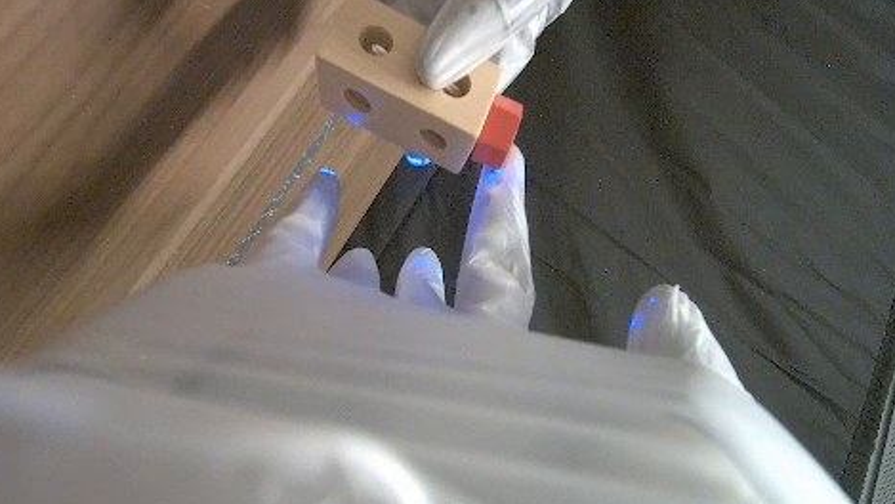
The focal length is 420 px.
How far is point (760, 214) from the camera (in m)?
0.71
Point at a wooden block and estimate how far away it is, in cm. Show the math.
Position in the image: (430, 119)
Endpoints: (323, 39), (483, 124)
Apparent size = √((483 − 323)² + (124 − 39)²) = 181 px
Actual size ≈ 5.5 cm
Depth = focal length × actual size / apparent size = 420 × 5.5 / 181 = 12.8 cm
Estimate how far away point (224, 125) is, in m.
0.25
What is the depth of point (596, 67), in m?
0.74
